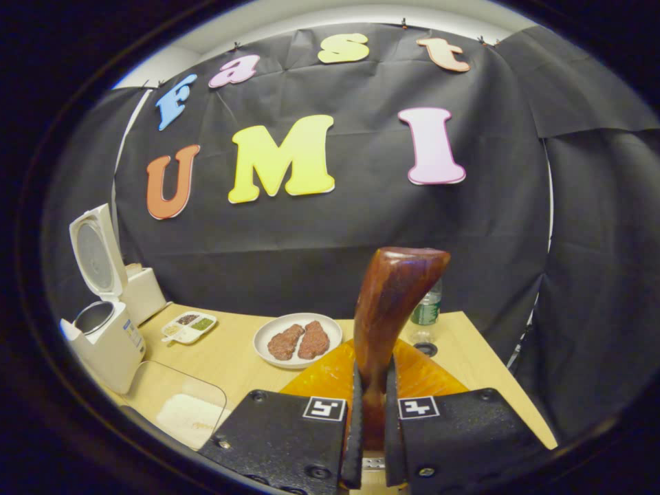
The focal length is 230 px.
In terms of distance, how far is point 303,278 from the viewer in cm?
68.3

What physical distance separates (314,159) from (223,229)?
400 mm

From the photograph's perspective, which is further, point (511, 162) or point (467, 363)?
point (511, 162)

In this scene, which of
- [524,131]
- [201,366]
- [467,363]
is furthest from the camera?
[524,131]

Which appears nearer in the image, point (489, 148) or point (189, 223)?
point (489, 148)

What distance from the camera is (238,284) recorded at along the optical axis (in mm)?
728

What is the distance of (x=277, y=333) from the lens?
1.676 ft

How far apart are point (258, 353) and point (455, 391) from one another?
17.20 inches

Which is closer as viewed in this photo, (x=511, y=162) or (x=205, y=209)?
(x=511, y=162)

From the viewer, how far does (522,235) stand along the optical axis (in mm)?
515

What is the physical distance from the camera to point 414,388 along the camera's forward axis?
0.247ft

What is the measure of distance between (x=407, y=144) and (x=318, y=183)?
0.980 ft

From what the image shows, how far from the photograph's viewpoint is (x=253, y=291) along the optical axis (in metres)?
0.725

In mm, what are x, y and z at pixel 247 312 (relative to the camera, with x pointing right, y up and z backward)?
(-316, -266, -745)

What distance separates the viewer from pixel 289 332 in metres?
0.505

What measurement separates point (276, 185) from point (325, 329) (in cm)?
49.7

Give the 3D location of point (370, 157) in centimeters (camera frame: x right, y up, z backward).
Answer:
(11.0, 30.3, -59.0)

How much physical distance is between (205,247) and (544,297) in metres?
1.264

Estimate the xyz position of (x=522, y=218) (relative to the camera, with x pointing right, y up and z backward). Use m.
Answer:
(0.617, 0.114, -0.505)

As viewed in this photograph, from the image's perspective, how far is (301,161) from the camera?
632mm

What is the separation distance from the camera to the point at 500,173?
0.501 m

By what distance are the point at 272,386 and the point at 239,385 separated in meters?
0.071

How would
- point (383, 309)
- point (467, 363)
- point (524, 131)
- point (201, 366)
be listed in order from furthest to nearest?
point (524, 131)
point (201, 366)
point (467, 363)
point (383, 309)
